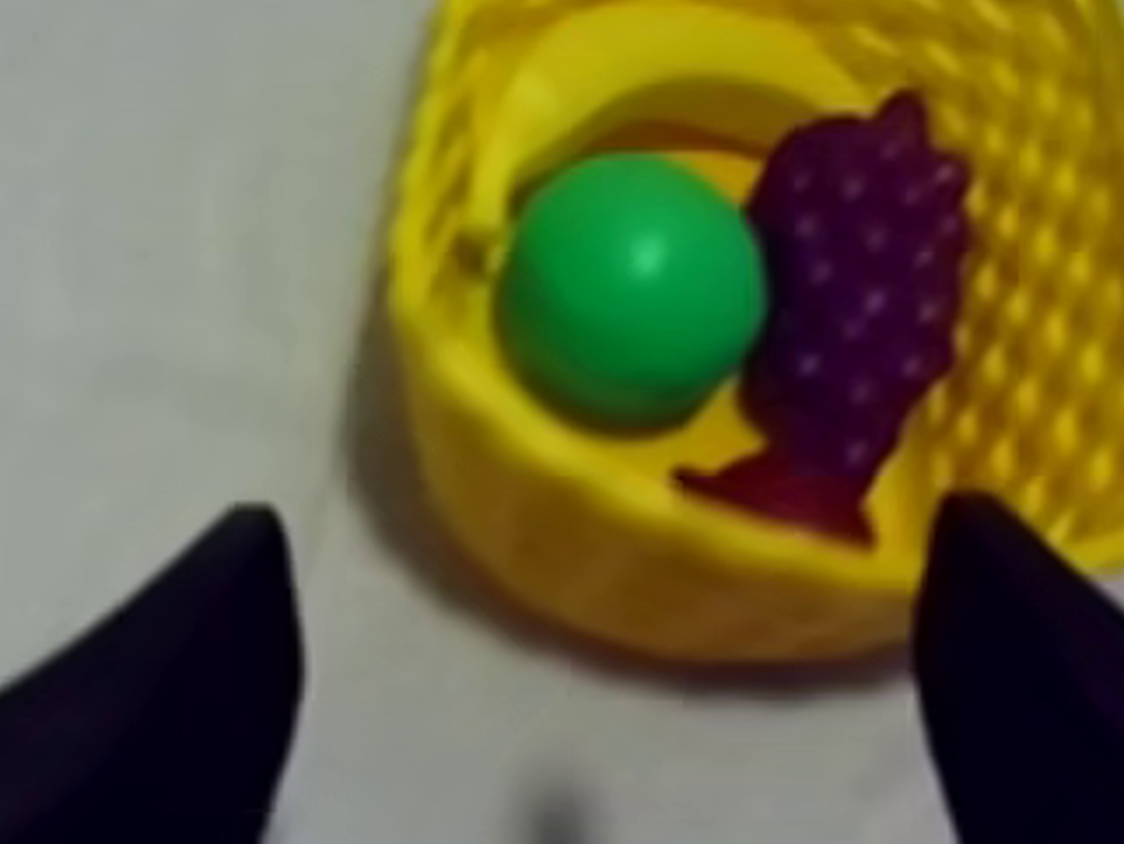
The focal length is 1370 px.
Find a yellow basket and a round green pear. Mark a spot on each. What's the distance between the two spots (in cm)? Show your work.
Yellow basket: at (1101, 176), depth ≈ 34.3 cm
Round green pear: at (635, 288), depth ≈ 29.0 cm
Offset across the image ≈ 12.3 cm
Depth offset = 34.3 - 29.0 = 5.3 cm
Total distance = √(offset across the image² + depth offset²) = √(12.3² + 5.3²) = 13.4 cm
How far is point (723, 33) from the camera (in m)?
0.383
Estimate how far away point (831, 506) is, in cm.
33.4
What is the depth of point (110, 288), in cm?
32.3
